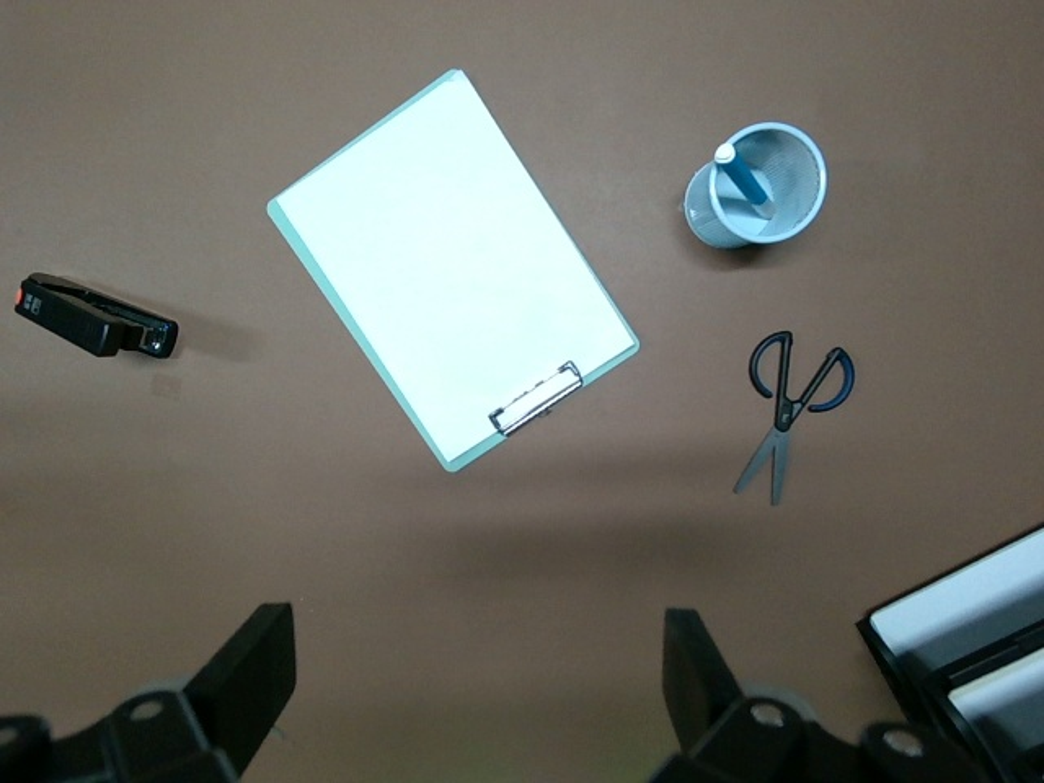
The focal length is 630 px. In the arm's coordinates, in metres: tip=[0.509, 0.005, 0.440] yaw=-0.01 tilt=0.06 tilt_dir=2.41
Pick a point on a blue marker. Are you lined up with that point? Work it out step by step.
Blue marker: at (726, 159)
Spot straight below the gripper: (530, 421)
Error right in the image ≈ 0.149 m
Error up in the image ≈ 0.206 m
Image right, in the arm's axes = (cos(yaw), sin(yaw)) = (cos(-0.01), sin(-0.01)) = (1.000, -0.010)
Image up, in the arm's axes = (-sin(yaw), cos(yaw)) = (0.010, 1.000)
Move = error right × image right + error up × image up = 0.149 × (1.000, -0.010) + 0.206 × (0.010, 1.000) = (0.151, 0.205) m
Goal = tip + move = (0.509, 0.005) + (0.151, 0.205) = (0.660, 0.210) m
Length of the move = √(0.151² + 0.205²) = 0.255 m
Lined up (within 0.02 m)? 0.255 ≥ 0.02, so no
